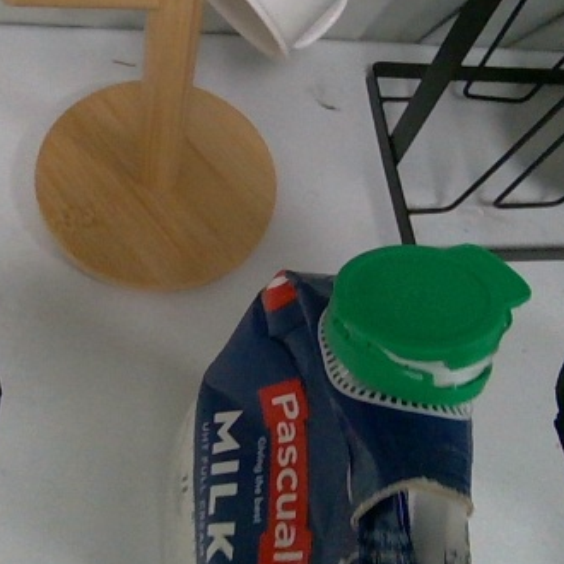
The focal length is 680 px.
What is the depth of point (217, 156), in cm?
36.6
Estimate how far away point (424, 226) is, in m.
0.368
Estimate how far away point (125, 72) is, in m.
0.403
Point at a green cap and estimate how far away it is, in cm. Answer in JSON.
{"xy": [423, 315], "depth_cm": 11.7}
